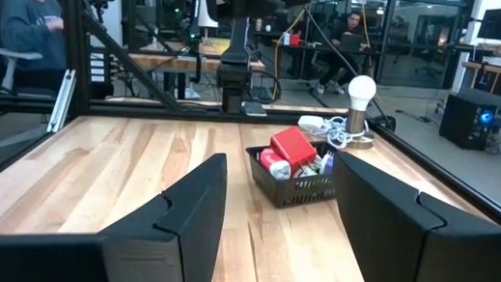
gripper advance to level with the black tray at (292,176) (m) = 0.296
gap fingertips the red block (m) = 0.347
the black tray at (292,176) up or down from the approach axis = down
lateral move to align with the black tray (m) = right 0.039
